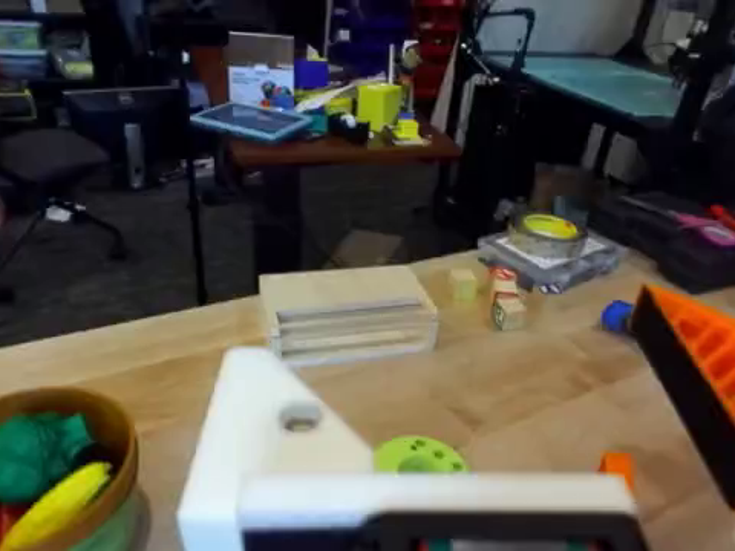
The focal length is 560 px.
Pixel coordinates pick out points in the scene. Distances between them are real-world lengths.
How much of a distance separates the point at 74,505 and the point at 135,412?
187 millimetres

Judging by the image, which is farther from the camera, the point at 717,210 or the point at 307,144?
the point at 307,144

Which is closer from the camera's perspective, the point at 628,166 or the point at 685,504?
the point at 685,504

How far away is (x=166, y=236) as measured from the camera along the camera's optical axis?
2717 millimetres

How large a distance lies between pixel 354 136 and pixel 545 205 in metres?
1.316

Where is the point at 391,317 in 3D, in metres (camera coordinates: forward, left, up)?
(0.626, -0.027, -0.047)

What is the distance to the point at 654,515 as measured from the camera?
46.4cm

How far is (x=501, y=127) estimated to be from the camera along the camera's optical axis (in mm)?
2131

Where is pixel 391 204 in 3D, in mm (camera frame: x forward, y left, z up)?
(3240, -139, 413)

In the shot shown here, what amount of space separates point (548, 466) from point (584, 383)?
13.9 centimetres

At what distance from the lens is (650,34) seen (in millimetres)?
2835

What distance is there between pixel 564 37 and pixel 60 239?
8.727 ft

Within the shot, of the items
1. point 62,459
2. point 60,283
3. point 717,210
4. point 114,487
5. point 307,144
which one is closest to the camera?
point 114,487

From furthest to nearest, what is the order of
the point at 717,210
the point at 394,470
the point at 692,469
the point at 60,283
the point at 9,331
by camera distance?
the point at 60,283, the point at 9,331, the point at 717,210, the point at 692,469, the point at 394,470

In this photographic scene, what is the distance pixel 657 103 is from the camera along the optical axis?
6.534 ft

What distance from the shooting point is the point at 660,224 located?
0.858 m

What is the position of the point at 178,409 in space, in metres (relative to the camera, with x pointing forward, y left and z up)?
(0.529, 0.179, -0.127)

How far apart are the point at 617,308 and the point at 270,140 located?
1.093 metres

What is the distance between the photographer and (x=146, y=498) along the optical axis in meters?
0.444

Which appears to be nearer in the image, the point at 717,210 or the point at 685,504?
the point at 685,504

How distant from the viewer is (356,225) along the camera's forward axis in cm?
296.2

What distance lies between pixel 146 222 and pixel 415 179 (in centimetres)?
166.6

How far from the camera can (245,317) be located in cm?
66.5
